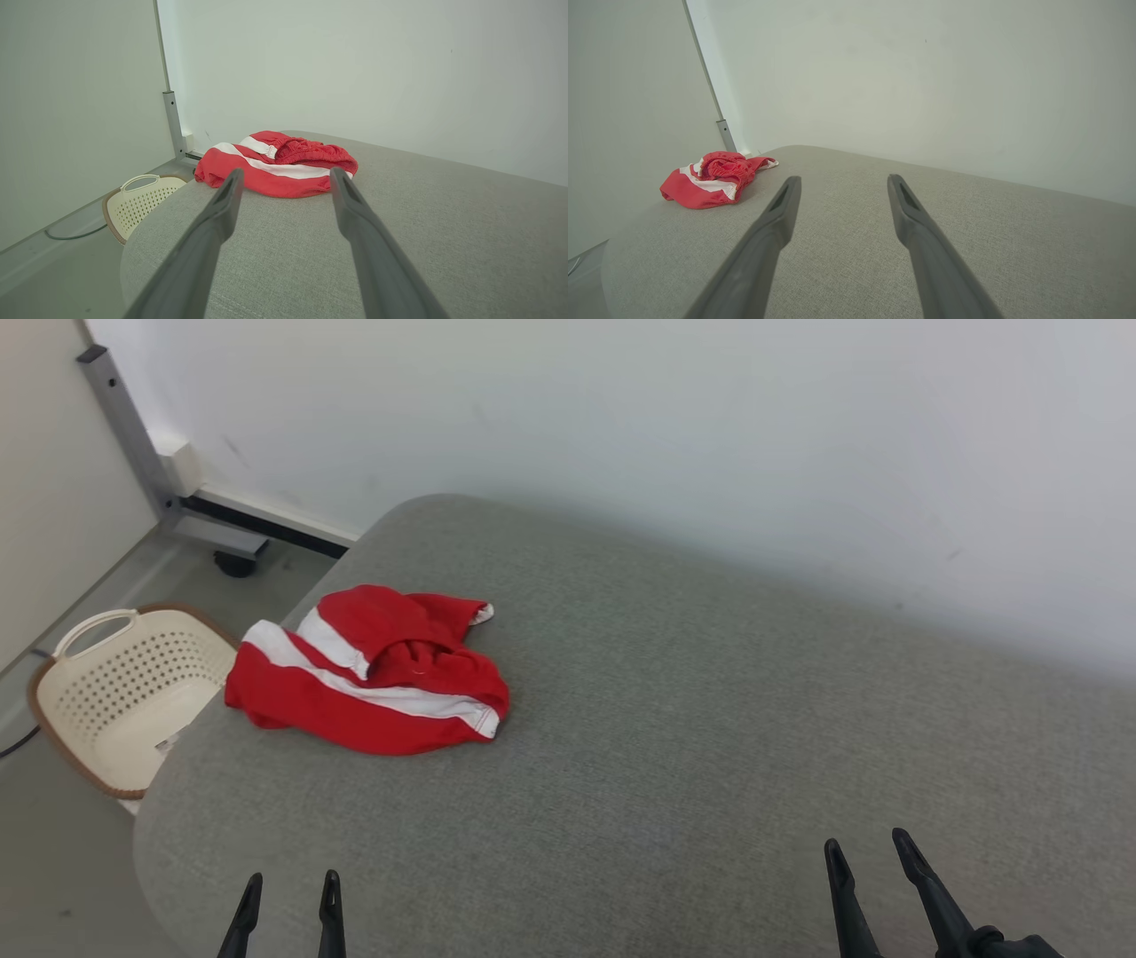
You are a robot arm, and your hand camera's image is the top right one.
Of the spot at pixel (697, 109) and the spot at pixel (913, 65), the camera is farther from the spot at pixel (697, 109).
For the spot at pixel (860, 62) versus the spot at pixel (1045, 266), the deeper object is the spot at pixel (860, 62).
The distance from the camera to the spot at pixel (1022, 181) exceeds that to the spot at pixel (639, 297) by nine inches.
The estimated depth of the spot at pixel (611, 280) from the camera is eleven inches.
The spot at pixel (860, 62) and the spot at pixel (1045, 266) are twenty-three inches apart.
